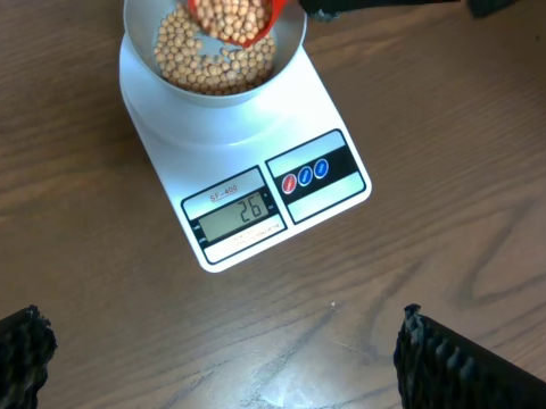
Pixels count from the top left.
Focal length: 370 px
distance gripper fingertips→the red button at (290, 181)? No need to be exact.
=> 21 centimeters
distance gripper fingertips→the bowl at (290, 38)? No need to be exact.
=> 23 centimeters
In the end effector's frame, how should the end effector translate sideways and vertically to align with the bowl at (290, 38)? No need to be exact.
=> right by 4 centimeters; up by 6 centimeters
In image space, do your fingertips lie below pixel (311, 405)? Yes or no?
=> no
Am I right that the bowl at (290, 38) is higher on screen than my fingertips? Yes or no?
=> yes
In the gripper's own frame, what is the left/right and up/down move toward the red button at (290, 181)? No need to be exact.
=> right by 5 centimeters; down by 4 centimeters
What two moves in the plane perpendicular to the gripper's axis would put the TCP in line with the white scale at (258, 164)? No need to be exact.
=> right by 2 centimeters; down by 3 centimeters
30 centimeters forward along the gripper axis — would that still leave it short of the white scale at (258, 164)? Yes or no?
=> no
